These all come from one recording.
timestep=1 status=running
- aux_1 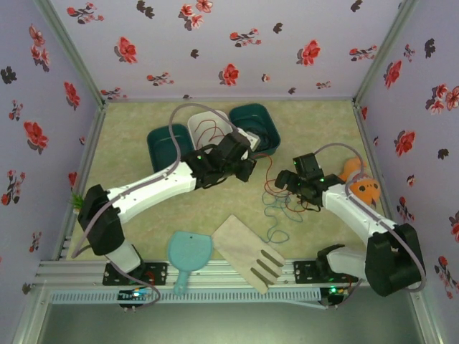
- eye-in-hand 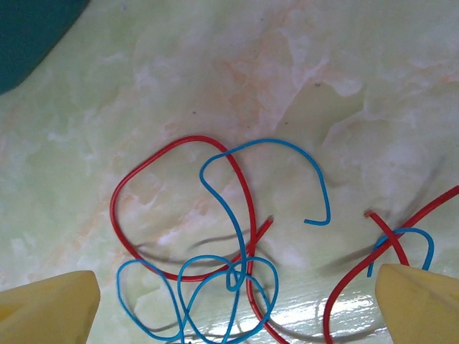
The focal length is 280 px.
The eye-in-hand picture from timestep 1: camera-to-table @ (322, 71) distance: 144 millimeters.
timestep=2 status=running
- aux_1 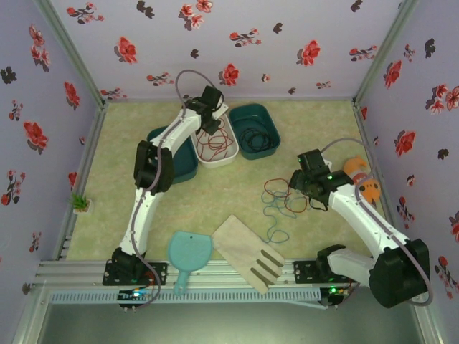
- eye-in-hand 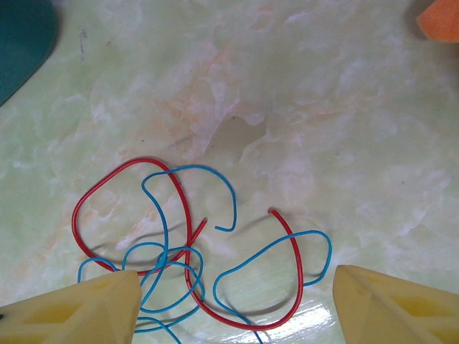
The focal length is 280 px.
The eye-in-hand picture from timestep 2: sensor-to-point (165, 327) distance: 199 millimeters.
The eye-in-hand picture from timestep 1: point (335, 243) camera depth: 145 millimeters.
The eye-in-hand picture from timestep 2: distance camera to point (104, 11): 215 millimeters.
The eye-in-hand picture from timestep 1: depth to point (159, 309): 174 millimeters.
